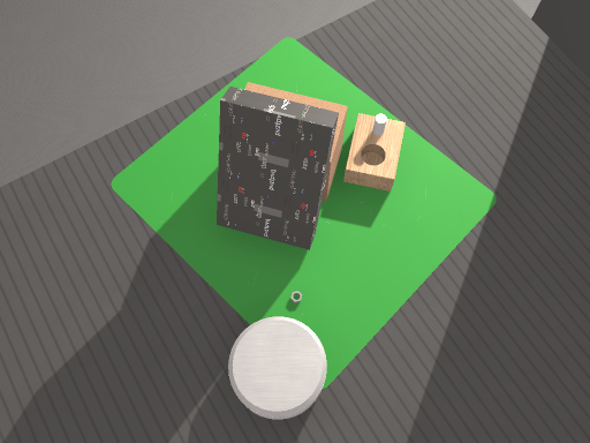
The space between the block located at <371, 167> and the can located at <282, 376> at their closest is 16 cm.
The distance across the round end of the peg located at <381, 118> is 1 cm.
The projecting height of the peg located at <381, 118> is 2 cm.
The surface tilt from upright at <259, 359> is 90°.
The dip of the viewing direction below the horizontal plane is 67°.
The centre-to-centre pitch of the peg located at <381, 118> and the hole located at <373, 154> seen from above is 3 cm.
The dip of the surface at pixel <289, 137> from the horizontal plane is 66°.
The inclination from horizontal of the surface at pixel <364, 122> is 0°.
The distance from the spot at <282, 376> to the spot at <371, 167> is 22 cm.
